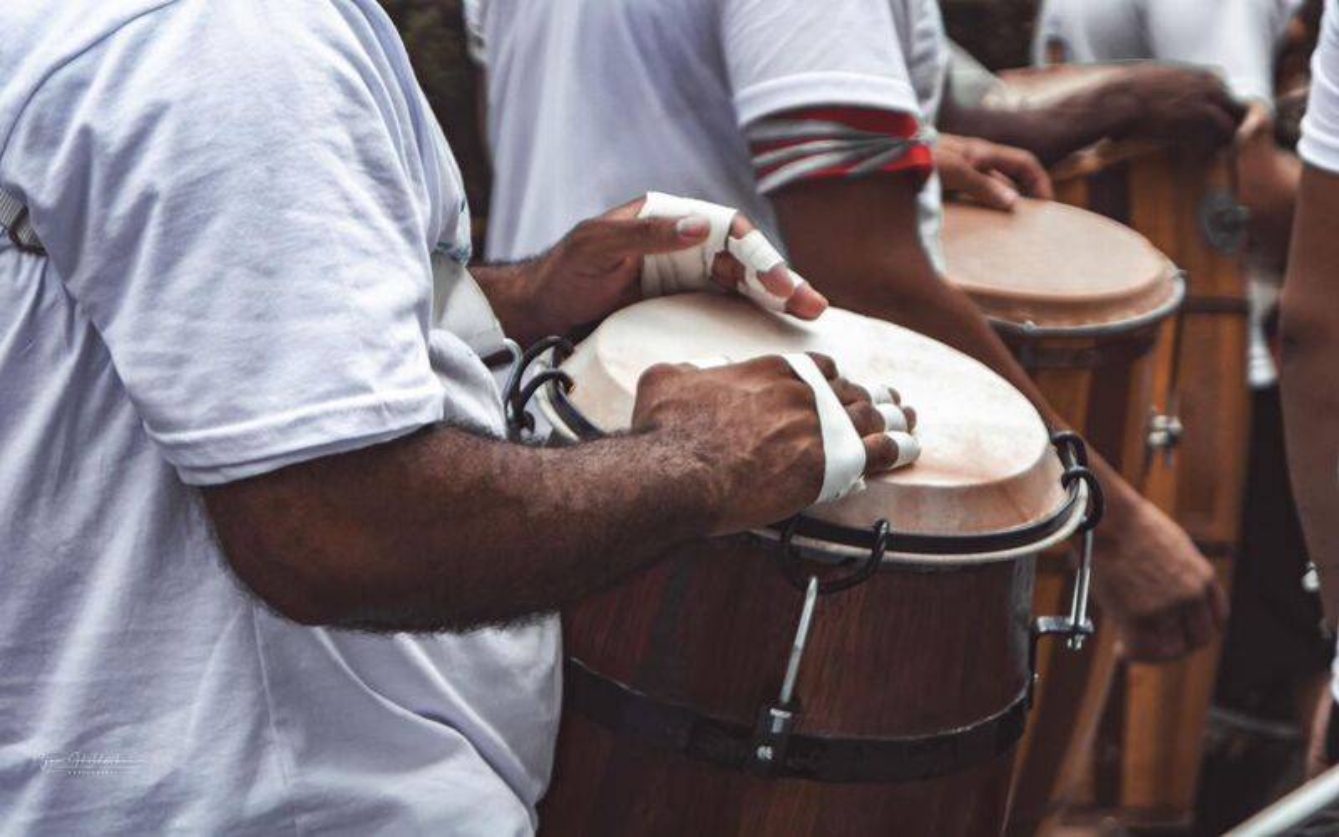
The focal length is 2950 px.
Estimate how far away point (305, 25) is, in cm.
157.8
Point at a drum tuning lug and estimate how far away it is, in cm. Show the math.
Position in the image: (787, 702)
Opposite edges: (762, 775), (815, 578)
Size in pixels = sqrt((815 - 762)^2 + (775 - 578)^2) = 204 px
Real size ≈ 13.0 cm
Distance = focal length * real size / size in pixels = 2950 * 13.0 / 204 = 188.0 cm
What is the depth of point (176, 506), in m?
1.652
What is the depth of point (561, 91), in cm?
231.2
